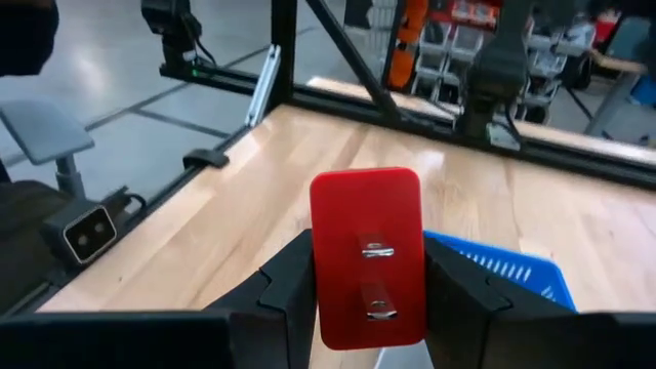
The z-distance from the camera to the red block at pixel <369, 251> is 0.08 metres.
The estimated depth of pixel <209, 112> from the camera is 2.39 metres.
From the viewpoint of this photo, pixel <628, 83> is 1.92 metres away.
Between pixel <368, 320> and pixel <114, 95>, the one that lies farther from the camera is pixel <114, 95>.
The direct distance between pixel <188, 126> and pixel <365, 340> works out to 2.35 metres.
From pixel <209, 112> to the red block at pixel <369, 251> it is 2.53 metres.
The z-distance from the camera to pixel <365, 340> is 0.09 metres.
